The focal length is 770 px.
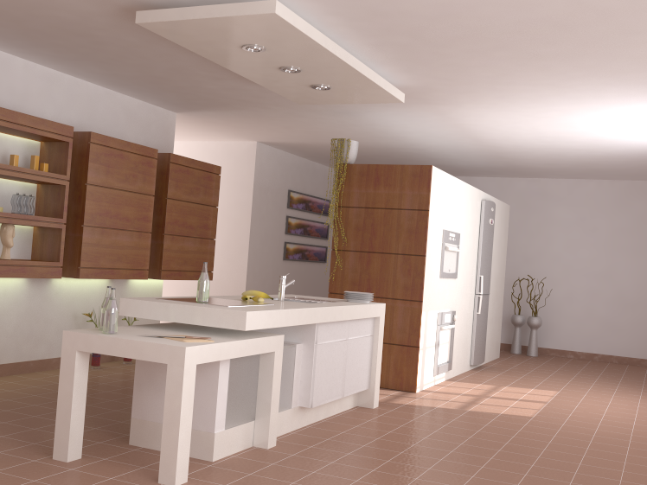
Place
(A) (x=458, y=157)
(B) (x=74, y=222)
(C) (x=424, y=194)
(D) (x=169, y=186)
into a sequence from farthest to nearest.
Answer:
(A) (x=458, y=157)
(D) (x=169, y=186)
(C) (x=424, y=194)
(B) (x=74, y=222)

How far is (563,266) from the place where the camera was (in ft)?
35.3

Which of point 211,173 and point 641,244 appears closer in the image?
point 211,173

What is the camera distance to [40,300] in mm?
6319

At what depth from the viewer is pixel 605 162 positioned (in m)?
9.05

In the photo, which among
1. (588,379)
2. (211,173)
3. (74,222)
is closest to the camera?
(74,222)

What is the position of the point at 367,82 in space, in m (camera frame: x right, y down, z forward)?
(0.31, -1.12, 5.37)

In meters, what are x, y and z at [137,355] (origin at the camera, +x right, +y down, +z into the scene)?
(-0.89, 0.54, 3.65)

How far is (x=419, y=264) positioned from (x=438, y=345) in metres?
0.93

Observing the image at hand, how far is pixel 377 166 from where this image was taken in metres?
6.94

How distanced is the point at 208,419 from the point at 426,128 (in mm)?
4549

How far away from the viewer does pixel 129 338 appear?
12.2ft

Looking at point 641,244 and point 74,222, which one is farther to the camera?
point 641,244

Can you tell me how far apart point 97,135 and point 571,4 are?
393 centimetres

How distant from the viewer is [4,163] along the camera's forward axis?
5.82 metres

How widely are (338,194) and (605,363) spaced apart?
5.31 metres

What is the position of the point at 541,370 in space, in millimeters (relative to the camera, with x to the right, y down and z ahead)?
(2547, 1499, 8988)

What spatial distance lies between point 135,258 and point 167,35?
2.75 m

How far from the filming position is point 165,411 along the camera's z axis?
3.57 meters

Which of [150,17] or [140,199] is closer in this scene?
[150,17]

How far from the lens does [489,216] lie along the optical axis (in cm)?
869

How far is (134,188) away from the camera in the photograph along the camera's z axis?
6769 mm

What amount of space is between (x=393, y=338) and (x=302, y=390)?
203 centimetres
